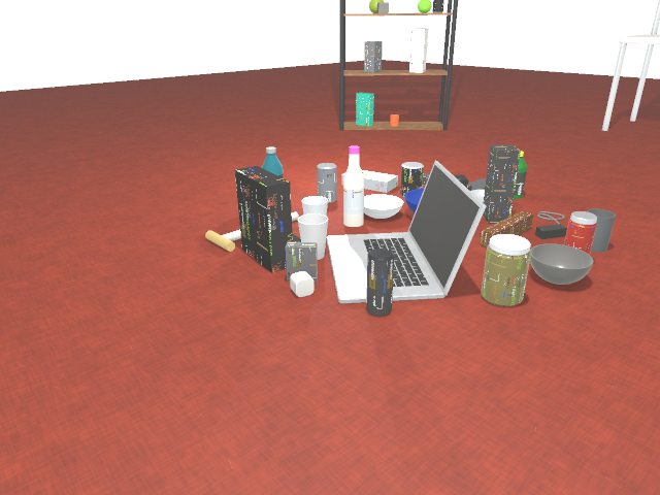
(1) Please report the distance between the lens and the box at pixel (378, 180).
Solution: 1.74 m.
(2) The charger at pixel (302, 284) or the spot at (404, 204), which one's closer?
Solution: The charger at pixel (302, 284) is closest.
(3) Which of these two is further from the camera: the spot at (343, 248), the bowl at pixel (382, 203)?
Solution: That's the bowl at pixel (382, 203).
